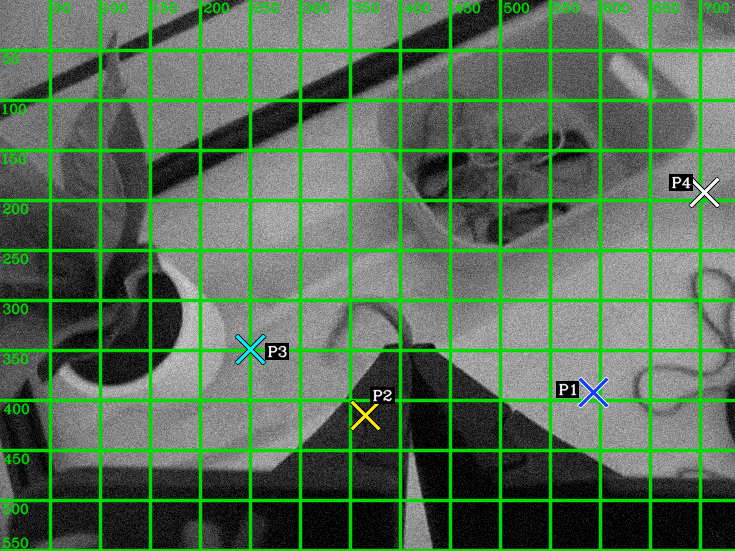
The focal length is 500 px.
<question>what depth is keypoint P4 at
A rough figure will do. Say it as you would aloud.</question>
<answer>four hundred thirteen millimetres</answer>
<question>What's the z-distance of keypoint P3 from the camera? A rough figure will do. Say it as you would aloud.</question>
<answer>three hundred seventy-four millimetres</answer>
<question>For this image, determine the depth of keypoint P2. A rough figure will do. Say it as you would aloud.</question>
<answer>seventy-one millimetres</answer>
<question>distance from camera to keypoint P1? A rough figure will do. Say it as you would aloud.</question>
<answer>three hundred fifty-six millimetres</answer>
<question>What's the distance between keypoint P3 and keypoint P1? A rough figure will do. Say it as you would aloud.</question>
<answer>two hundred fifty-one millimetres</answer>
